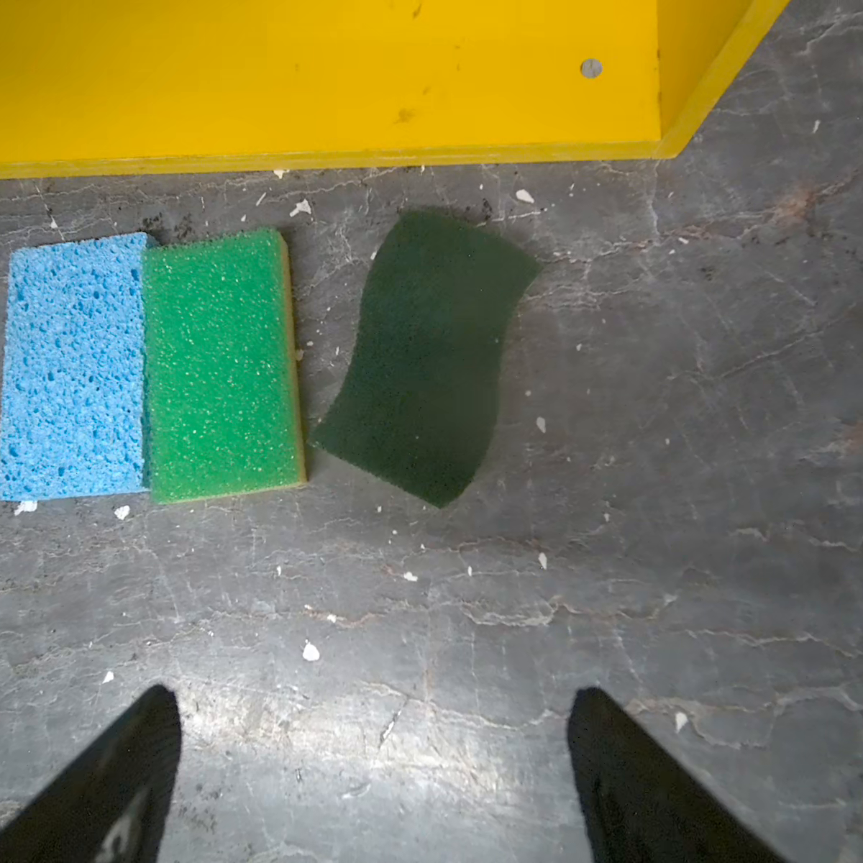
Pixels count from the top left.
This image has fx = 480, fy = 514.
Operator: If a spotlight sweeping sideways lit the floor wavy dark green sponge @ [424, 359] first and then the bright green sponge @ [223, 367], which way was it moving, left or right?
Robot: left
Operator: In a left-right mirrored copy of the photo, which side of the floor wavy dark green sponge @ [424, 359] is the bright green sponge @ [223, 367] on, right or left?
Robot: right
